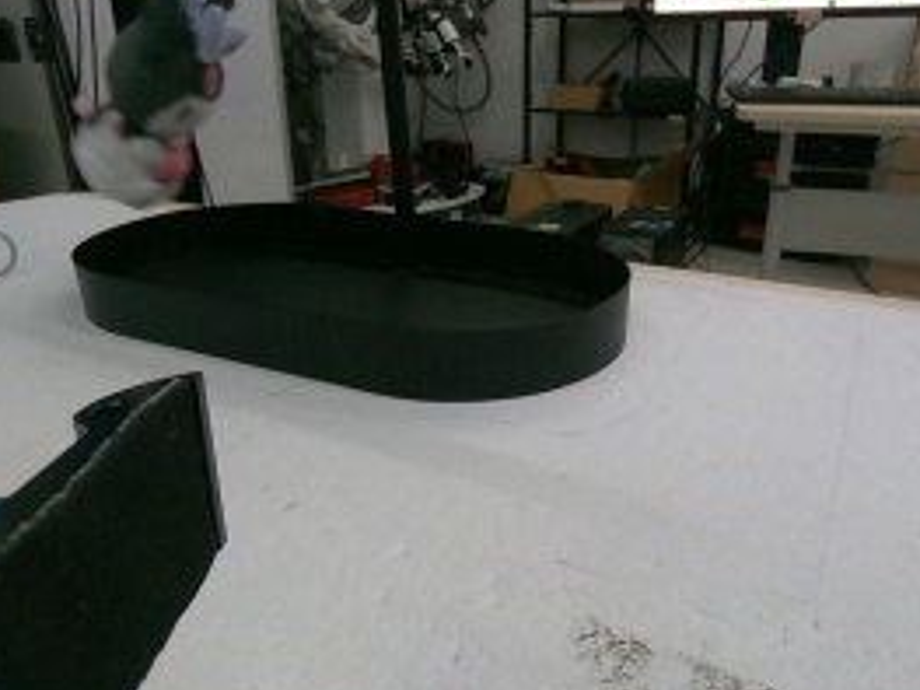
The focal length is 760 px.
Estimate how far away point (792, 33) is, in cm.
164.9
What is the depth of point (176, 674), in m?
0.17
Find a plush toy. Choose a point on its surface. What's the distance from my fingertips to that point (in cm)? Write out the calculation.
Where the fingertips would meet: pixel (557, 414), depth ~ 11.2 cm
Plush toy: pixel (166, 71), depth ~ 39.4 cm
Forward = object depth - fingertip depth = 39.4 - 11.2 = 28.2 cm
Right of the fingertips ~ -18.1 cm
Down from the fingertips ~ -16.1 cm
Total distance = sqrt(forward**2 + right**2 + down**2) = sqrt(28.2**2 + (-18.1)**2 + (-16.1)**2) = 37.2 cm
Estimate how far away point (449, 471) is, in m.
0.25
